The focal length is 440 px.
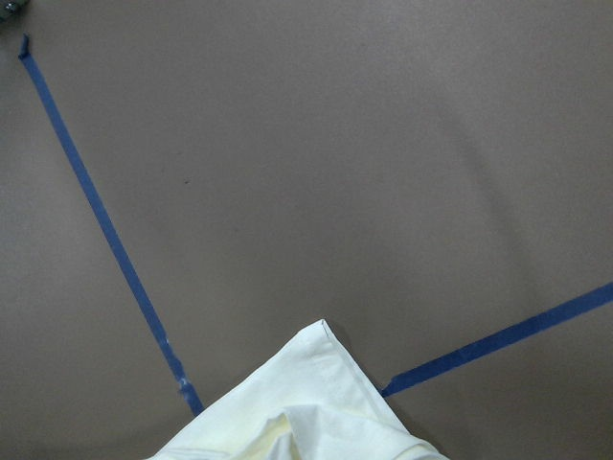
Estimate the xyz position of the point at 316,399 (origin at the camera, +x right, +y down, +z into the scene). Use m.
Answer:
(0.006, 0.112, 0.291)

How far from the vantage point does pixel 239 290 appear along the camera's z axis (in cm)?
30.6

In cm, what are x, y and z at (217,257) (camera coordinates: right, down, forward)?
(-6.3, 2.0, 31.0)

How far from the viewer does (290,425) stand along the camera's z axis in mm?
296

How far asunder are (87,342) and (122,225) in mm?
95

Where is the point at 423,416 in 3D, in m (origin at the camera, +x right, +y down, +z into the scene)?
(0.073, 0.117, 0.277)

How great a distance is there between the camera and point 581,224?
0.831 ft

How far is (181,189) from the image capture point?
0.316 m

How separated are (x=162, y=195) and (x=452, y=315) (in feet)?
0.701

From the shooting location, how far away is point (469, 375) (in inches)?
10.60

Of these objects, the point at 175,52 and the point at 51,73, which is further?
the point at 51,73

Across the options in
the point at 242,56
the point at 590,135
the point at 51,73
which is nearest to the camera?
the point at 590,135

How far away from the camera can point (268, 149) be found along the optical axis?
0.980 ft

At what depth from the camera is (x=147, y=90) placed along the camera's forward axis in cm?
32.0

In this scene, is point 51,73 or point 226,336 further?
point 51,73

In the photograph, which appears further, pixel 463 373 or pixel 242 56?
pixel 242 56

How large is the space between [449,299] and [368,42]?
169 mm

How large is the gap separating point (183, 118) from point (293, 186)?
0.095 m

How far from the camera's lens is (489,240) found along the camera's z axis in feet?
0.870

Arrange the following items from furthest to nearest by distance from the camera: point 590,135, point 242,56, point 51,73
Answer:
point 51,73
point 242,56
point 590,135

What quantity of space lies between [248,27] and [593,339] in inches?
11.38

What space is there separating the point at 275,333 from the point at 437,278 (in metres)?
0.113

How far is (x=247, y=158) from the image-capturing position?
0.993 ft
